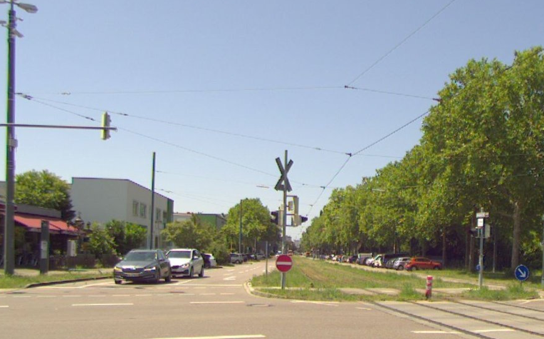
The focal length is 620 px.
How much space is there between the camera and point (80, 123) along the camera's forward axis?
21.8 m

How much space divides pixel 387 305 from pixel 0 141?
54.8 ft

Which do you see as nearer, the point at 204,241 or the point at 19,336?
the point at 19,336

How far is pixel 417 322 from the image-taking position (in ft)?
40.6

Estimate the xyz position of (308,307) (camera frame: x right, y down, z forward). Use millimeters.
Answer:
(908, 3239, 14827)

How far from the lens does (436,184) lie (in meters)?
46.6

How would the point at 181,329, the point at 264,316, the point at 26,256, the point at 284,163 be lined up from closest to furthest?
the point at 181,329
the point at 264,316
the point at 284,163
the point at 26,256

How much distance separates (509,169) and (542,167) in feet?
17.1

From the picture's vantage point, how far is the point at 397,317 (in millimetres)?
12986

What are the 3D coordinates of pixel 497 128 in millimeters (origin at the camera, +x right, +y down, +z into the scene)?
(15007, -2634, 40348)

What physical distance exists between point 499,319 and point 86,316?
29.2 ft

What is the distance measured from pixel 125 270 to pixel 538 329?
60.0 feet

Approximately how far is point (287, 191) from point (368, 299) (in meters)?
6.96

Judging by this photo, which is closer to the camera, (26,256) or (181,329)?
(181,329)

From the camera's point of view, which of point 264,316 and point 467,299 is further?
point 467,299

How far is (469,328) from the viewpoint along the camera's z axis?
460 inches

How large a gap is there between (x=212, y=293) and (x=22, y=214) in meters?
27.6

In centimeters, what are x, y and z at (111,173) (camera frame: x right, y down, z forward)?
(-1851, 69, 7456)

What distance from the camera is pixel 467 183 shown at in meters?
46.3

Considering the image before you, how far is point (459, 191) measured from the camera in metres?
46.3

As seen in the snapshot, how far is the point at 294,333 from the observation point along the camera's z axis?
10.2 meters

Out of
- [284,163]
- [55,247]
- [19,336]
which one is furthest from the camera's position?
[55,247]

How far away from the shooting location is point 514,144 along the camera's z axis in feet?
132
